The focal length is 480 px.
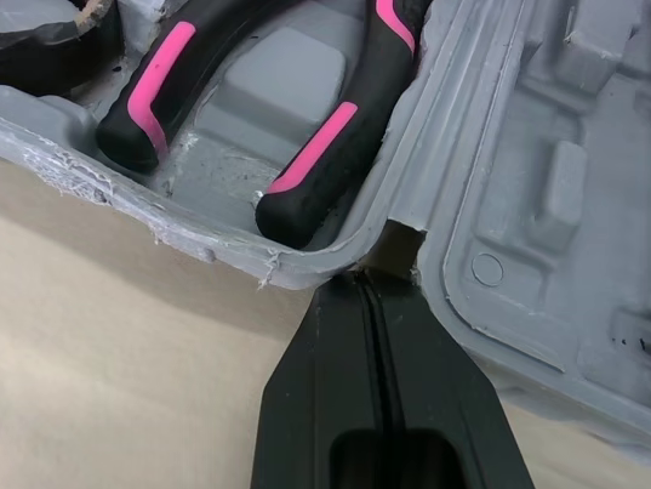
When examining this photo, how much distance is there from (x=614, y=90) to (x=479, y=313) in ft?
0.293

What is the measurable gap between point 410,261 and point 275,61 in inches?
2.32

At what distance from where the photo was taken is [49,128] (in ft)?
0.290

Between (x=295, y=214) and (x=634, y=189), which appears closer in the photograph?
(x=295, y=214)

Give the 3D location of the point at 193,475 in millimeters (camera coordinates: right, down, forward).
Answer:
(-24, 42, 85)

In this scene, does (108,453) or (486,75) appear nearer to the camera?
(108,453)

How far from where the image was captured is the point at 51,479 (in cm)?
8.1

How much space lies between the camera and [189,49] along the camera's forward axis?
101 mm

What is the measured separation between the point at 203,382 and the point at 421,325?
0.145 ft

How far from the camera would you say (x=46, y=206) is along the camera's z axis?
9.9 cm

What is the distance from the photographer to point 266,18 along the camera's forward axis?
117 millimetres

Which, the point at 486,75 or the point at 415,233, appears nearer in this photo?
the point at 415,233

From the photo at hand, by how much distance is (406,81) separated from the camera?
110 mm

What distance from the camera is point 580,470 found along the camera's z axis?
93 mm

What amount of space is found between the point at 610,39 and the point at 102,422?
0.508 feet

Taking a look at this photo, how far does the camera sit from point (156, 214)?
0.082m

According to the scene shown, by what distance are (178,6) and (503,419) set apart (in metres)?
0.108

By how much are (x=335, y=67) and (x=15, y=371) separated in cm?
9.2

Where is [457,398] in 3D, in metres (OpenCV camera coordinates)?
(0.017, 0.020, 0.062)

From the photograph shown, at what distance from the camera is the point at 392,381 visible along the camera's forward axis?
0.207 ft

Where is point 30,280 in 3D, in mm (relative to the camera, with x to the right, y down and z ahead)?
(-59, 7, 95)
